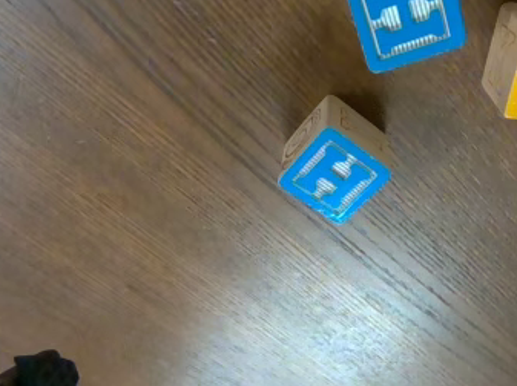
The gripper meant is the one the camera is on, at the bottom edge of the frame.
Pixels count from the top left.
What forward distance along the gripper's axis separates the fingertips from the blue block seen at (x=336, y=175) in centimetres? Roughly is fine.
=> 9 centimetres
